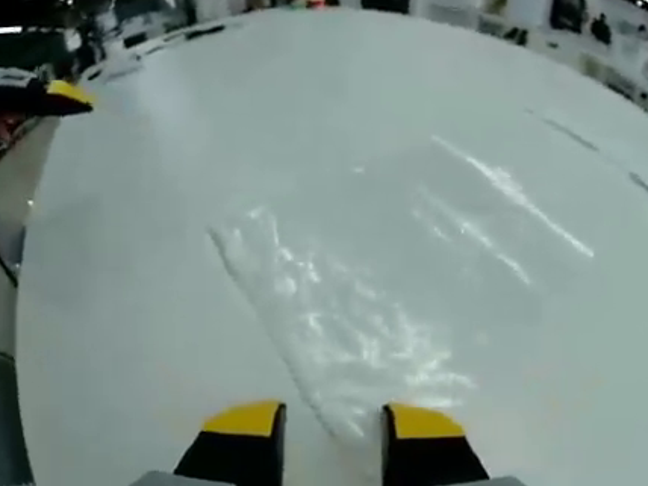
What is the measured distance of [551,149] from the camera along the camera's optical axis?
268 mm

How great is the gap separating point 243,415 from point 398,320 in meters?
0.089

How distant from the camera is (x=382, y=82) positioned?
0.382 m

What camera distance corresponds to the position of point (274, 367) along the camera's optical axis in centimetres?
13.8

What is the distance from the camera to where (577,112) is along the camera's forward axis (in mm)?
358

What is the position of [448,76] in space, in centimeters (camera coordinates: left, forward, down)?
(-18.7, 41.3, -25.3)

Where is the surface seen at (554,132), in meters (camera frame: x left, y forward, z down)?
(-0.277, 0.297, -0.136)

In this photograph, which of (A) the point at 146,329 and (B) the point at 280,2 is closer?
(A) the point at 146,329

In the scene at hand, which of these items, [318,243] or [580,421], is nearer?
[580,421]

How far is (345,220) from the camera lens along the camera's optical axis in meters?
0.201

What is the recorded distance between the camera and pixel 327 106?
0.327 m

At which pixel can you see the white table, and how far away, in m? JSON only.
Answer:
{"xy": [147, 317], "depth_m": 0.156}

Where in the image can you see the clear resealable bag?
[344,317]

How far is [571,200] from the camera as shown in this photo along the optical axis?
0.211 metres

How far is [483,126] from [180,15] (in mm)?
5177

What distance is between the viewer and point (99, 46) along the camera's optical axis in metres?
3.209

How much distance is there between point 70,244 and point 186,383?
0.170 m

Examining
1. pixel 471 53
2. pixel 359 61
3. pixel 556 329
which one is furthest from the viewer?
pixel 471 53

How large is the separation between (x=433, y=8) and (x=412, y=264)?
2547 mm
